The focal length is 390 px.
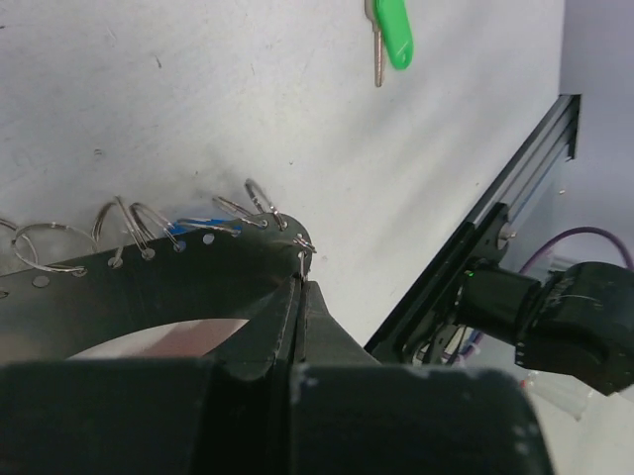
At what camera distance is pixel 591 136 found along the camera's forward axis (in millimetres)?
495

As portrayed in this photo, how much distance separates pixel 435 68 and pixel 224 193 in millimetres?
174

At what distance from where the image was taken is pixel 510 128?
36.8 cm

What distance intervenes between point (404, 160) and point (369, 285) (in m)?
0.087

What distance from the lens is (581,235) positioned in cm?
58.4

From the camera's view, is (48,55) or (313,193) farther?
(313,193)

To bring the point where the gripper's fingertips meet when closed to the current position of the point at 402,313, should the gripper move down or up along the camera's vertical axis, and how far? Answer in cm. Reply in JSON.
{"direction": "down", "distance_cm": 4.1}

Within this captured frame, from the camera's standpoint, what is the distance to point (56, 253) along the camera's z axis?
5.09 inches

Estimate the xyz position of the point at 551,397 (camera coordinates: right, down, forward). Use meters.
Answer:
(0.442, 0.290, 0.719)

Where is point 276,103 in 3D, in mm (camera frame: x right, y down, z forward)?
(-17, -62, 175)

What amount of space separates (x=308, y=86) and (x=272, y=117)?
0.084 feet

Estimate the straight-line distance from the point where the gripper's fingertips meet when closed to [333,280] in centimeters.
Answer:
9.1

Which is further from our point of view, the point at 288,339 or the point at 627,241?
the point at 627,241

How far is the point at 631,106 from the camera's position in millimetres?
446

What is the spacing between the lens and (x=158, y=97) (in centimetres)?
13.8

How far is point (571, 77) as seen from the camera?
46.5 centimetres

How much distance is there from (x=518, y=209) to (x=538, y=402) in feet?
1.671

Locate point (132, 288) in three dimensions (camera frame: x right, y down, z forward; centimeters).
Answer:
(-6.5, 1.7, 13.8)

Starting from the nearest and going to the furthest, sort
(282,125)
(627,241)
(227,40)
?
(227,40) → (282,125) → (627,241)

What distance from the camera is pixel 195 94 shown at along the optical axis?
0.485ft

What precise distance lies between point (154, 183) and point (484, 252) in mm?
326

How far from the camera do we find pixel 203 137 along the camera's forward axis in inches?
6.10

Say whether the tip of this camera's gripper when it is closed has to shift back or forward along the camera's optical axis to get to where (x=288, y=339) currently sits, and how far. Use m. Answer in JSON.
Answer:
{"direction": "back", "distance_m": 0.061}

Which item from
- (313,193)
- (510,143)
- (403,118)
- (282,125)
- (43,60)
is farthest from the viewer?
(510,143)

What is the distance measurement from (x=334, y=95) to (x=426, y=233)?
0.149 m

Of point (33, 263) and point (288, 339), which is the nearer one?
point (288, 339)

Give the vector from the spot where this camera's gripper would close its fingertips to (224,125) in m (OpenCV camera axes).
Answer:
(-0.032, -0.065, 0.011)
